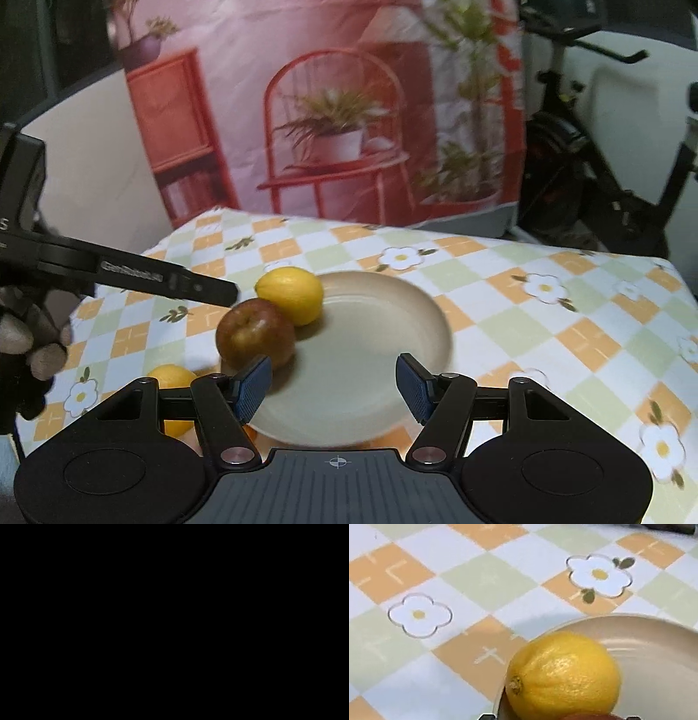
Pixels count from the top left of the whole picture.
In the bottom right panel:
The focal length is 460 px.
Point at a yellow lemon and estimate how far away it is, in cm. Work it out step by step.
Position in the image: (563, 678)
Edge pixels: (505, 693), (616, 663)
Span in the image = sqrt((616 - 505)^2 + (693 - 663)^2) = 115 px
Real span ≈ 6.0 cm
Depth = focal length * real span / span in the image = 460 * 6.0 / 115 = 24.0 cm
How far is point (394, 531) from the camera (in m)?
0.367
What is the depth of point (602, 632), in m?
0.302
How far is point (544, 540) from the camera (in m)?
0.406
